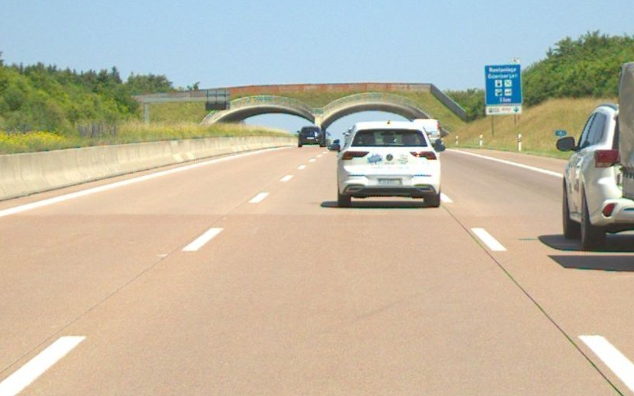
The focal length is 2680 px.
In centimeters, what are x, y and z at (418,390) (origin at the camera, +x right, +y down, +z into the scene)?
(56, 106, 1485)

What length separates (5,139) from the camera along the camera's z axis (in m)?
49.3

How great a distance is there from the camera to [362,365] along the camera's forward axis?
1642 cm

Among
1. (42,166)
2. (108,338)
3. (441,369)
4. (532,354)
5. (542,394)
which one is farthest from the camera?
(42,166)

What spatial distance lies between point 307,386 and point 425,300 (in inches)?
276

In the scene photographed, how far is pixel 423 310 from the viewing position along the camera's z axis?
20951 millimetres

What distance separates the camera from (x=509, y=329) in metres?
19.0

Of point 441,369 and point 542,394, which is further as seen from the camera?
point 441,369

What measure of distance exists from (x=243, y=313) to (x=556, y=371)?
4806mm

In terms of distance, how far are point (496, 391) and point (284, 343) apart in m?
3.17

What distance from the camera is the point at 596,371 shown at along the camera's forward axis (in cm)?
1602

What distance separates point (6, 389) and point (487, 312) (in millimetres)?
6261

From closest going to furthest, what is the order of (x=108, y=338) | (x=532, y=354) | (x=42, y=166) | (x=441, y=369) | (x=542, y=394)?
(x=542, y=394) < (x=441, y=369) < (x=532, y=354) < (x=108, y=338) < (x=42, y=166)

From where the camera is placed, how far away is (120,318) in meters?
20.0

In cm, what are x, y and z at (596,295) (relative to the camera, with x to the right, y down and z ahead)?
(235, 82, 2257)

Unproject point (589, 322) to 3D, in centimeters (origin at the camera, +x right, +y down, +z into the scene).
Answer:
(200, 90, 1965)

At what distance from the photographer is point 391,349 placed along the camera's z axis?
17.5 metres

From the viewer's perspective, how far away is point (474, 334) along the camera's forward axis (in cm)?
1858

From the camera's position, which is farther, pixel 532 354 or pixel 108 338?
pixel 108 338

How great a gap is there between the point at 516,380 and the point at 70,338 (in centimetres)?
412

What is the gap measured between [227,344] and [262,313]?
104 inches

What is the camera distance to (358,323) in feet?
63.9
